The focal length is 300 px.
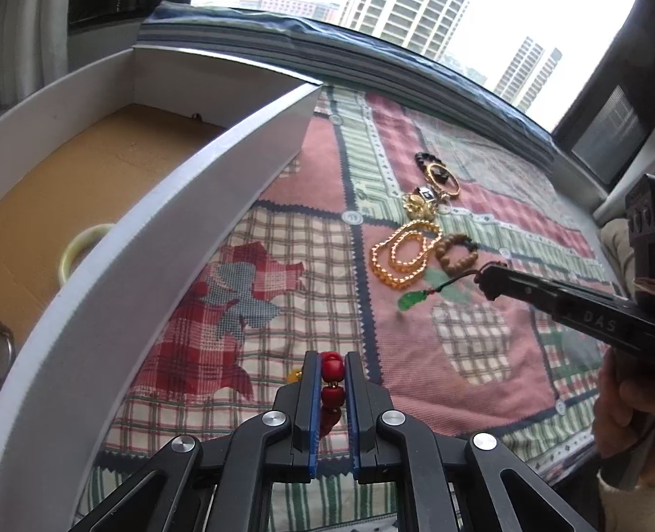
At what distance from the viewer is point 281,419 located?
76mm

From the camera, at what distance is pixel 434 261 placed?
32.0cm

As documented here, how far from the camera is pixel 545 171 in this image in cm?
74.6

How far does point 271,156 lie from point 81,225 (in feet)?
0.65

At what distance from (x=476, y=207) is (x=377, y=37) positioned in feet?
1.91

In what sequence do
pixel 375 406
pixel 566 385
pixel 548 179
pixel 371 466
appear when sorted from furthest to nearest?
pixel 548 179 > pixel 566 385 > pixel 375 406 > pixel 371 466

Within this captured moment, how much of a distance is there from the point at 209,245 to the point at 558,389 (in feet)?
1.37

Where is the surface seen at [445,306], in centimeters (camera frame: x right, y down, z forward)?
(12.1, 4.0, 28.4)

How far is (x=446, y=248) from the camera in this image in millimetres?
338

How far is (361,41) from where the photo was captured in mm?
534

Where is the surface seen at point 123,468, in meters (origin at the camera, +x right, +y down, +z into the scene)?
(-0.127, 0.121, 0.117)

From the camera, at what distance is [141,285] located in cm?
13.8

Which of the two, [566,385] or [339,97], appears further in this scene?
[339,97]

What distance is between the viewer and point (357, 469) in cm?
6.3

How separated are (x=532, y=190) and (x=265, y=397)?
769mm

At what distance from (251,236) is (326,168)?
0.15 metres

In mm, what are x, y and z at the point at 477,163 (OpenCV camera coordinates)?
(319, -224, 554)

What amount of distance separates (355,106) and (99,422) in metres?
0.59

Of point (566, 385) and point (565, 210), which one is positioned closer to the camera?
point (566, 385)

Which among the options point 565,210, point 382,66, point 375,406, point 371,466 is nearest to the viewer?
point 371,466

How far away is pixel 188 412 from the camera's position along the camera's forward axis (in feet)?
0.52

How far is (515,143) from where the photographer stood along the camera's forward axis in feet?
2.25

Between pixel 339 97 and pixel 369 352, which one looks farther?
pixel 339 97
